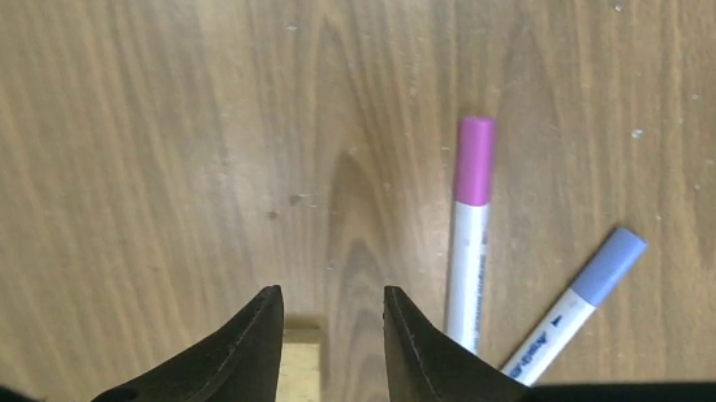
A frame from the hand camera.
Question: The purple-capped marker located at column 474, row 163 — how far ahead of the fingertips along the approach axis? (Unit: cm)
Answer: 5.3 cm.

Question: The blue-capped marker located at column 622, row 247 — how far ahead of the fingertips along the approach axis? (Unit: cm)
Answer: 3.6 cm.

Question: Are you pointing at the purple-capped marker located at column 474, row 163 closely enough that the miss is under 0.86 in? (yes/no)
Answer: No.

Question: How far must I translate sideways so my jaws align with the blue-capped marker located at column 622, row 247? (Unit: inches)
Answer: Right: 4.2 in.

